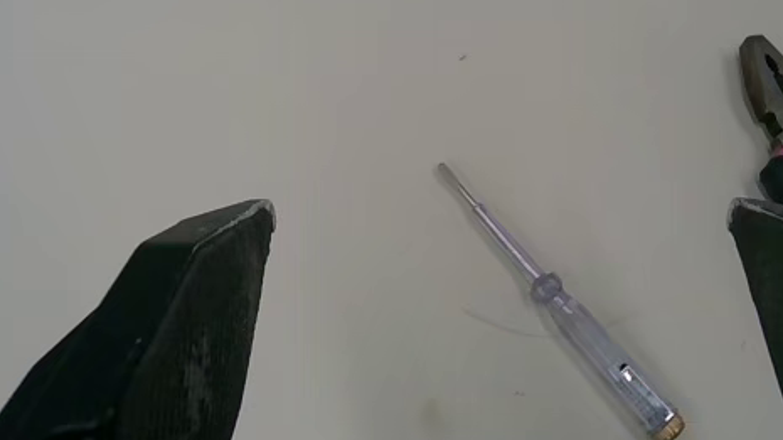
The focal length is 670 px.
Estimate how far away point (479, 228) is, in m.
0.270
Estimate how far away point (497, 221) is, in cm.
26.9
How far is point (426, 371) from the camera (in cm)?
24.3
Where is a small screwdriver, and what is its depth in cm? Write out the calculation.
Location: (564, 307)
Edge pixels: (440, 166), (673, 438)
Span in pixels = √((673 − 440)² + (438 − 166)²) = 358 px
True span ≈ 13.5 cm
Distance = focal length × true span ÷ span in pixels = 670 × 13.5 ÷ 358 = 25.3 cm
